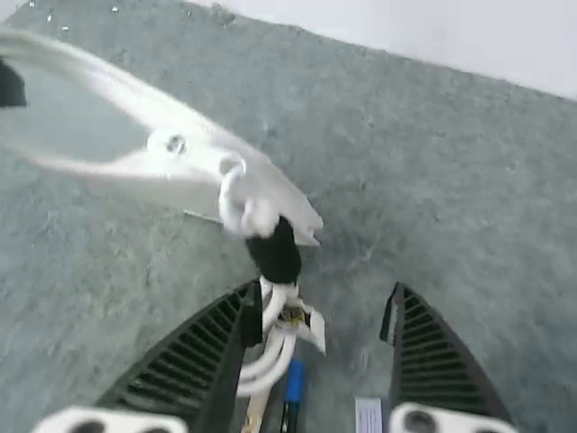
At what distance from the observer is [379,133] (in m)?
0.374

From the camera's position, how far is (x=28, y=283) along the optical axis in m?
0.333

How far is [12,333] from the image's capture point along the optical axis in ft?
1.012

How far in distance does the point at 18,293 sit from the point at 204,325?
30.2 cm

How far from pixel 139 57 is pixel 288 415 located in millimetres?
419

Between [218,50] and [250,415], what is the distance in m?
0.386

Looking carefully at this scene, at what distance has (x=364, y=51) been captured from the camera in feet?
1.430

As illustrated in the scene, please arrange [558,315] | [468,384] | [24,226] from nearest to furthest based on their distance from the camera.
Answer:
[468,384] → [558,315] → [24,226]

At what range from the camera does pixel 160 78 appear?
0.451 meters

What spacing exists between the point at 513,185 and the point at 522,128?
65 mm

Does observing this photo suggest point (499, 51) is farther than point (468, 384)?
Yes

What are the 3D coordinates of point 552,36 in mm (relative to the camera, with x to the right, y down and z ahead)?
(214, -151, 340)

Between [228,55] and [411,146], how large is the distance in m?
0.238

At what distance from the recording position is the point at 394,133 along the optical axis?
1.220ft

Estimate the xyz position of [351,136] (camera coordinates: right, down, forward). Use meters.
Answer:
(0.050, -0.074, 0.376)

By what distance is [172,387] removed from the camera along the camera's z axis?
8.4 centimetres

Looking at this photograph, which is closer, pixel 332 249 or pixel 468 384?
pixel 468 384

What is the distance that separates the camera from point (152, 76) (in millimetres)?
453

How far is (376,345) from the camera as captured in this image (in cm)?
26.9

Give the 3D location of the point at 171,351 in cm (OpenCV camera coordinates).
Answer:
(-2.9, 3.1, 9.4)

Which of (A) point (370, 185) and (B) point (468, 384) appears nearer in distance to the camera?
(B) point (468, 384)

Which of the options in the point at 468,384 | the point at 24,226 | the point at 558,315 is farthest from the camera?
the point at 24,226

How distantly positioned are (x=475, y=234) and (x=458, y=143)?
90 millimetres
